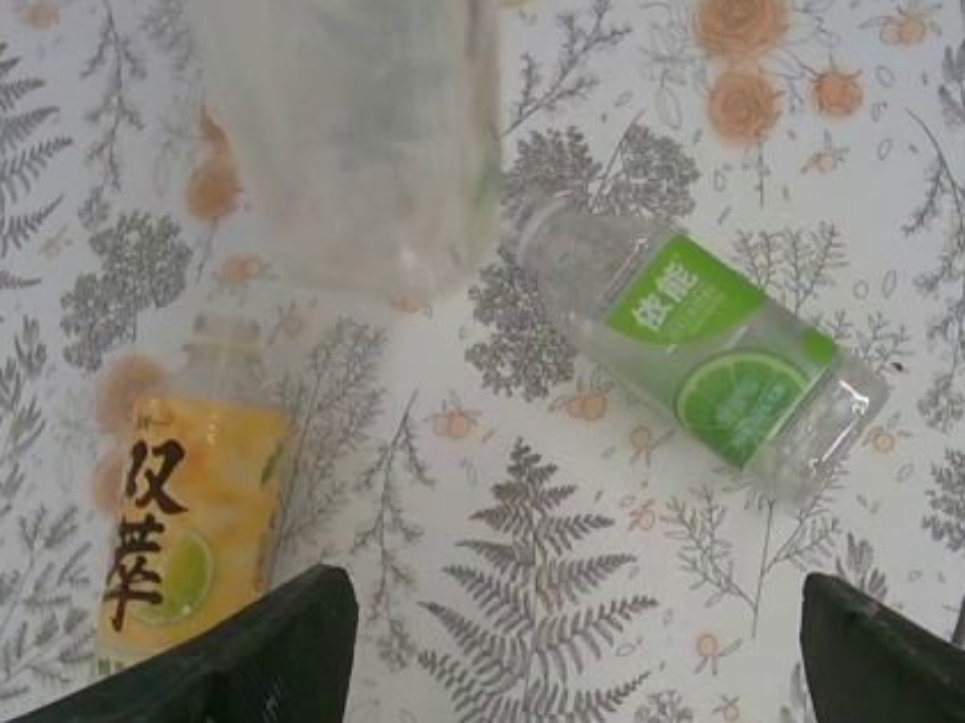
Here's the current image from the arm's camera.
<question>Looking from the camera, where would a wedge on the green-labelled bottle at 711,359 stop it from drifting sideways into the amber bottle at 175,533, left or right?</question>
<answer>left</answer>
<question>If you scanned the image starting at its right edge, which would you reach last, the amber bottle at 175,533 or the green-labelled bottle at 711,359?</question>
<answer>the amber bottle</answer>
